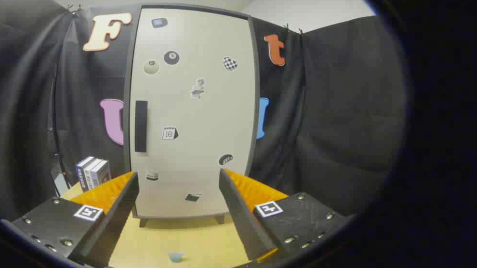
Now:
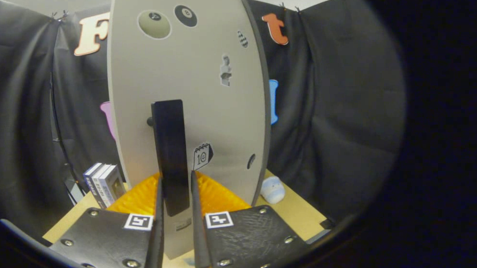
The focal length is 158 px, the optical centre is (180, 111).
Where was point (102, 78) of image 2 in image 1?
[106, 77]
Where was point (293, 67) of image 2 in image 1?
[286, 87]
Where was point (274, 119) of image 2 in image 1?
[260, 134]
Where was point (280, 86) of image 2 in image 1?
[270, 104]
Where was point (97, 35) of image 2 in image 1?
[107, 34]
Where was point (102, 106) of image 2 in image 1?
[102, 103]
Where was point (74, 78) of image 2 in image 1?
[78, 71]
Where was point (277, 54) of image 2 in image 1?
[272, 73]
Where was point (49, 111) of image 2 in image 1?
[49, 100]
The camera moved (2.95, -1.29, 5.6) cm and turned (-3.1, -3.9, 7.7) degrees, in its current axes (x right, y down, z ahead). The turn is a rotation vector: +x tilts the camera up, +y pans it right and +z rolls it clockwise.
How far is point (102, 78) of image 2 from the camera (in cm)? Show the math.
Same point in image 1: (106, 77)
Lens distortion: too large to triangulate
Estimated depth ~ 75.8 cm
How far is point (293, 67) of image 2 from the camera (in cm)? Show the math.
Same point in image 1: (286, 87)
Lens distortion: too large to triangulate
Estimated depth ~ 80.9 cm
